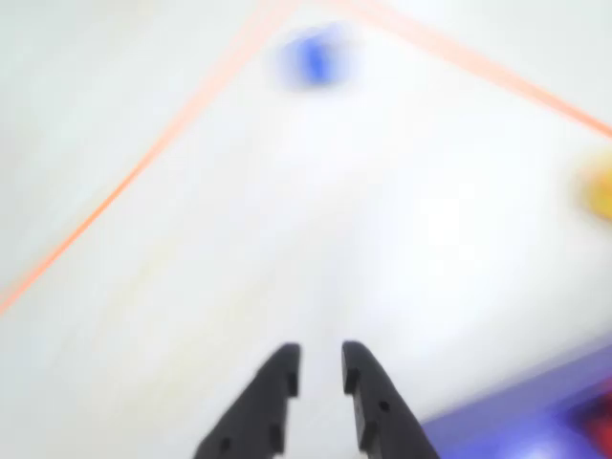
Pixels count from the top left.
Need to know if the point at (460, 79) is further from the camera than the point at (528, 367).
Yes.
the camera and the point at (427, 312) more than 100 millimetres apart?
Yes.
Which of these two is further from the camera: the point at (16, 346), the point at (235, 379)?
My answer is the point at (16, 346).
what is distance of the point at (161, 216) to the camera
The point at (161, 216) sits about 367 millimetres away.
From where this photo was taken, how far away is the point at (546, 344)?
About 235 millimetres from the camera.
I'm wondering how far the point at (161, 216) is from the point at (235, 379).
Just about 196 millimetres.
